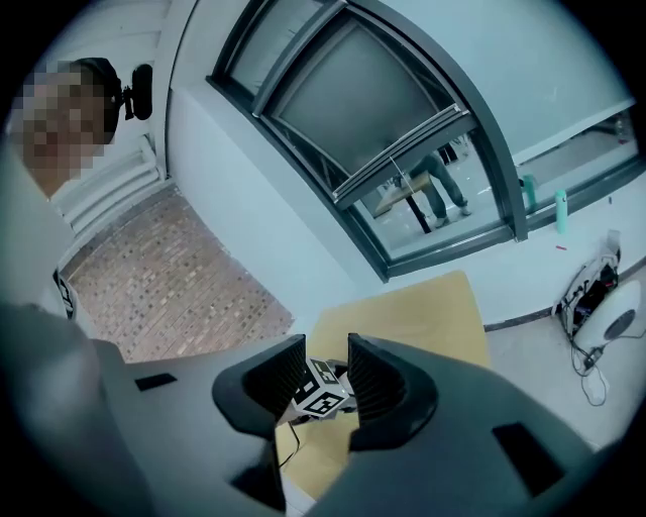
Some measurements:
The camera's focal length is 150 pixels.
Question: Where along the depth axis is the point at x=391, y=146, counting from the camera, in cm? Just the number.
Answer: 57.7

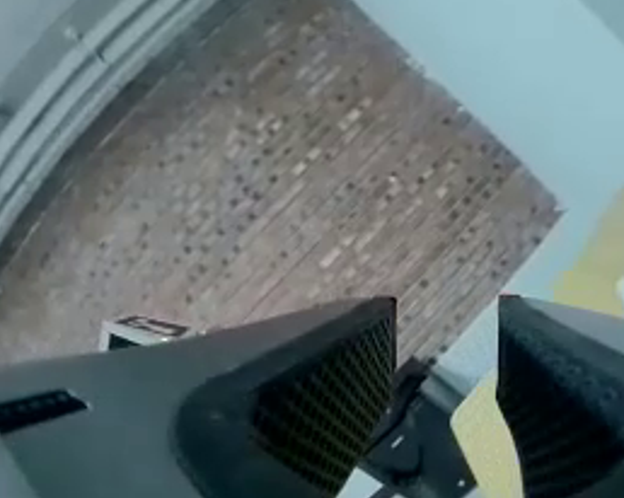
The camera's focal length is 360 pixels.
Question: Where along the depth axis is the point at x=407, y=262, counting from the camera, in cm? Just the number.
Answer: 166.8

